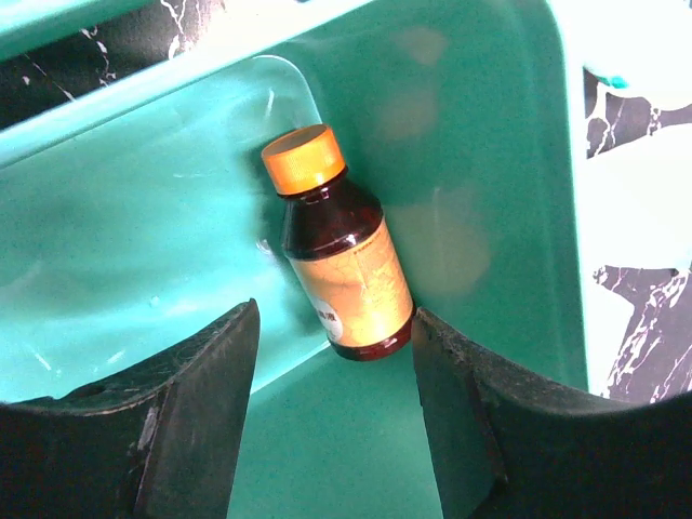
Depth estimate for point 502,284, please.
approximately 12.7 centimetres
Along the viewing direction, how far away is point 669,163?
approximately 26.3 centimetres
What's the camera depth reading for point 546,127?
approximately 8.6 centimetres
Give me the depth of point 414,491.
approximately 15.1 centimetres
